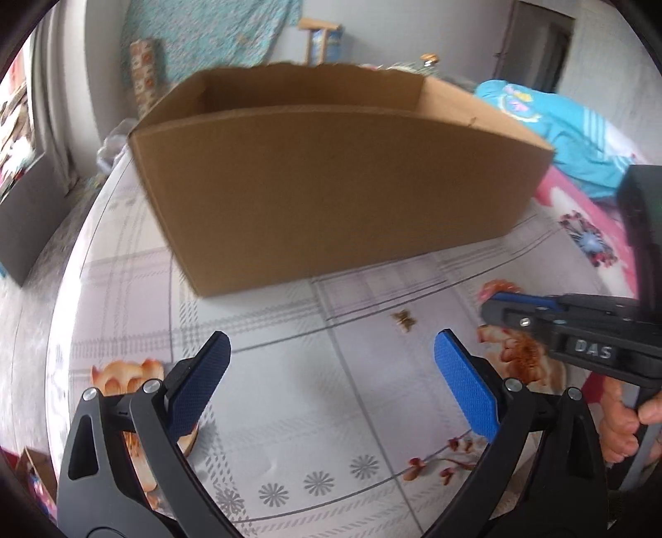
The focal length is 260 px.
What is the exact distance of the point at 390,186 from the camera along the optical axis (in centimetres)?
12.7

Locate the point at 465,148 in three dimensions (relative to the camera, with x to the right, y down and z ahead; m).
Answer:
(0.074, -0.064, 0.117)

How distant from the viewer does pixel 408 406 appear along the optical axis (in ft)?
0.411

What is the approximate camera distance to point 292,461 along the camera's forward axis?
3.96 inches

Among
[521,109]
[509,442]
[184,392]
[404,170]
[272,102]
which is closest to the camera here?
[509,442]

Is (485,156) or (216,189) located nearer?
(216,189)

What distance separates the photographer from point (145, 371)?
4.51 inches

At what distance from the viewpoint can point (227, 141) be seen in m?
0.082

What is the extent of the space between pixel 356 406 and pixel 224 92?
12.53 inches

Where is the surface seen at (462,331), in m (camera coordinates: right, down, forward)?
(0.092, 0.048, 0.160)

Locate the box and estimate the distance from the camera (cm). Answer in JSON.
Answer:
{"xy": [331, 178], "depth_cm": 11.2}

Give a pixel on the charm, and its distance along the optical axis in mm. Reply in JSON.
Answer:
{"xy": [404, 320], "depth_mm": 162}

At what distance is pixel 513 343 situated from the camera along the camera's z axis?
15.4cm

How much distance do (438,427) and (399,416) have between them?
2.7 cm

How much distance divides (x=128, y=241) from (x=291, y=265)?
0.162 m

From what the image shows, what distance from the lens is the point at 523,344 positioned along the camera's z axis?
6.04 inches

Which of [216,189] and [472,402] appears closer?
[472,402]

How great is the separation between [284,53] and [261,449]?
7.212ft

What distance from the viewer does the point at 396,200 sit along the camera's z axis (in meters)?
0.138
